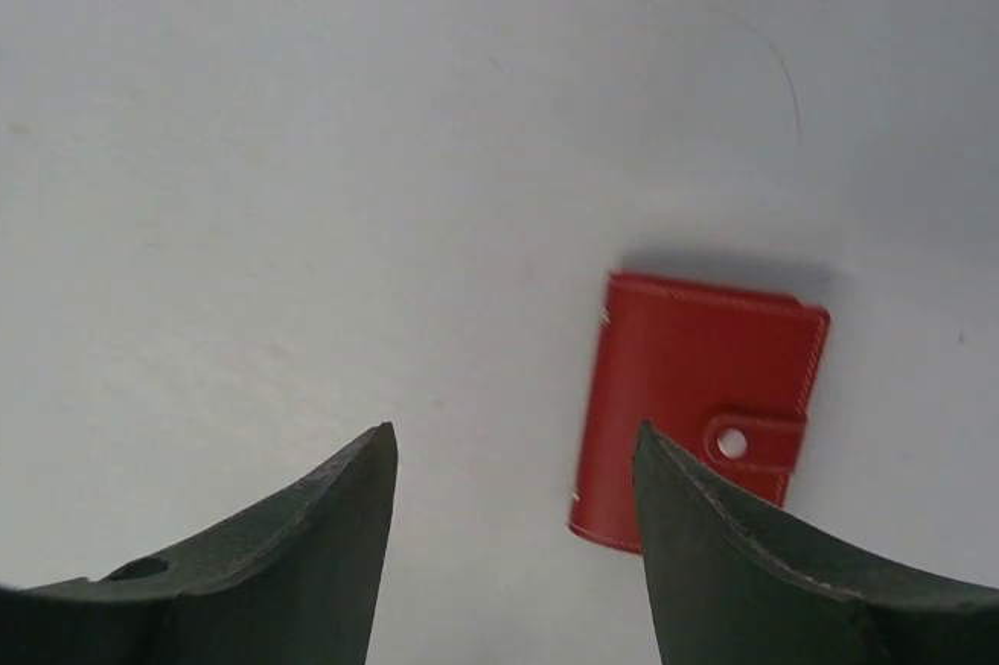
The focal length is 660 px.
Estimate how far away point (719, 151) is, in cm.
23.5
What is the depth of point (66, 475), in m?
0.317
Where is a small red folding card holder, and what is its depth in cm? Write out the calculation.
Pixel: (708, 349)
Opposite edges: (590, 403), (802, 439)
Span in the image = √((802 − 590)² + (439 − 403)²) = 215 px
Actual span ≈ 7.6 cm
Distance = focal length × actual span ÷ span in the image = 660 × 7.6 ÷ 215 = 23.3 cm
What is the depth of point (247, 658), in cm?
6.8
